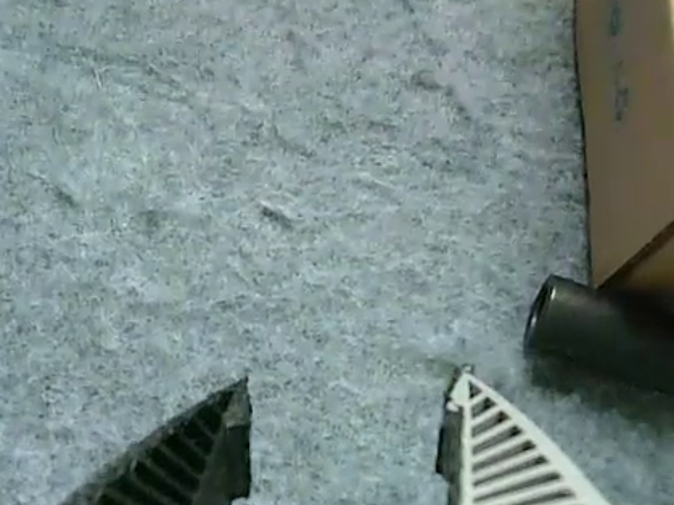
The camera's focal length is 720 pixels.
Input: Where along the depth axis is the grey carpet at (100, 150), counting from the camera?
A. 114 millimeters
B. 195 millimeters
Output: B
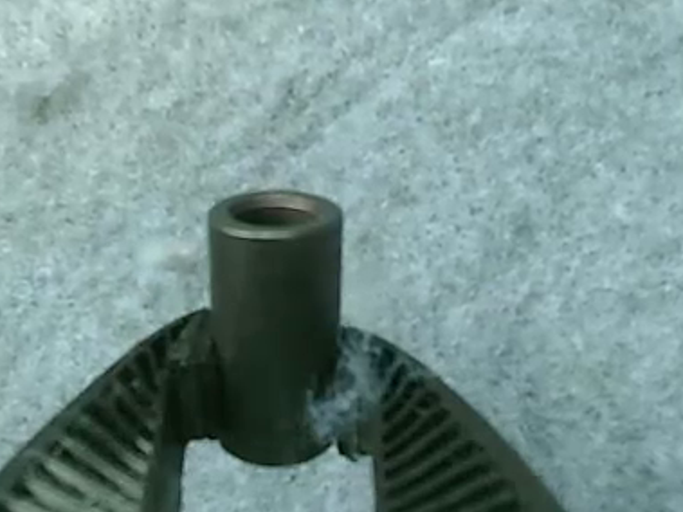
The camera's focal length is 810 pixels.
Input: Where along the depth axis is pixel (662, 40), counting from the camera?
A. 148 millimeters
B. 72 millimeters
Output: A
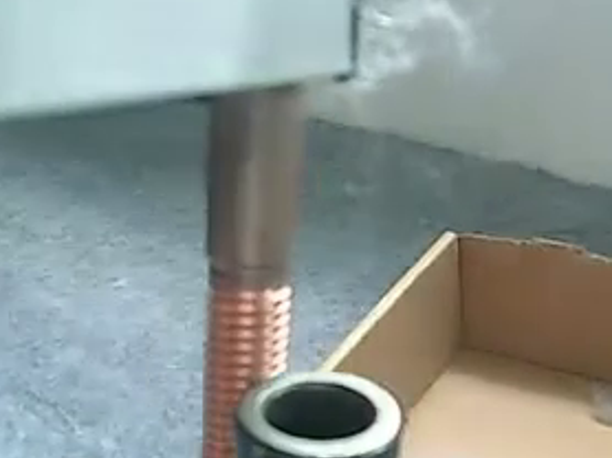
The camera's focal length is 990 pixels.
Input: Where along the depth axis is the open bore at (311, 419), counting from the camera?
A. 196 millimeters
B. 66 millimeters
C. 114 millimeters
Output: C
